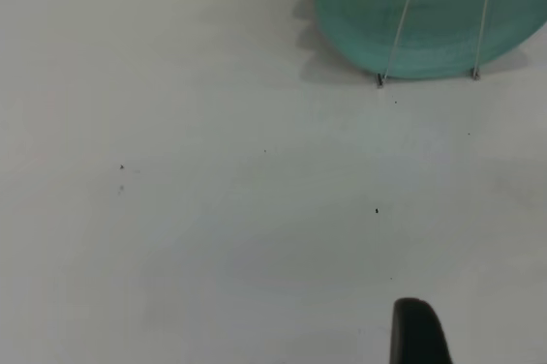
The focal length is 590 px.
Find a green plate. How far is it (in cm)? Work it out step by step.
Pixel: (353, 16)
Edges: (318, 24), (543, 24)
Span in the image = 543 - 318 = 225 px
Physical span ~ 17.9 cm
Distance from the camera = focal length * physical span / span in the image = 590 * 17.9 / 225 = 46.9 cm
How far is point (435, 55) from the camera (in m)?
0.506
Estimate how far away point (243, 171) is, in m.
0.491
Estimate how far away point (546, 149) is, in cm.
49.0
